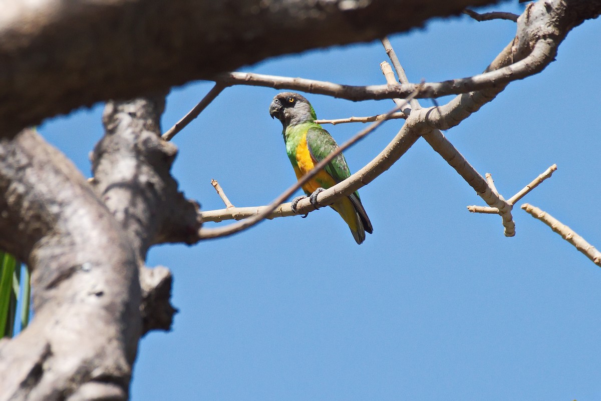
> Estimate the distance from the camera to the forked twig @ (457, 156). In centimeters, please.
I'd say 118.4 cm.
